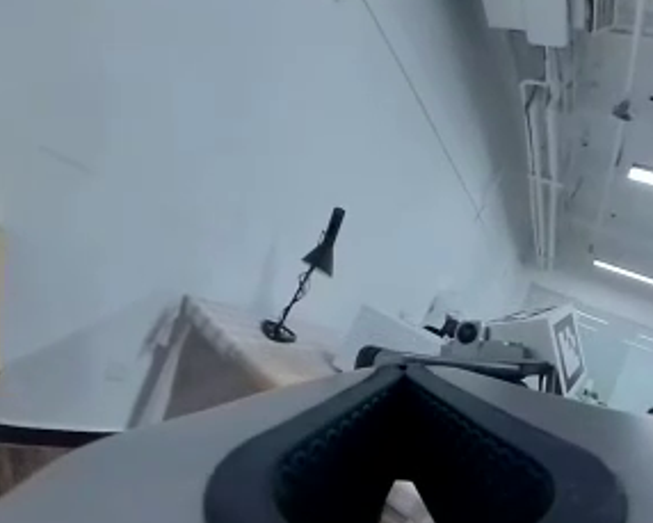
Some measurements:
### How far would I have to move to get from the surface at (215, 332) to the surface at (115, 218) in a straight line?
Approximately 45.7 centimeters.

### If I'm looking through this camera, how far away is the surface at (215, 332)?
106.5 centimeters, roughly.

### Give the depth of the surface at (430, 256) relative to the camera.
Around 263.0 centimeters.

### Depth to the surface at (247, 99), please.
Maybe 112.0 centimeters.

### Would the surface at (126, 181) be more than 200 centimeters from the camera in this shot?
No.

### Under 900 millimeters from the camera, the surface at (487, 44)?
No.

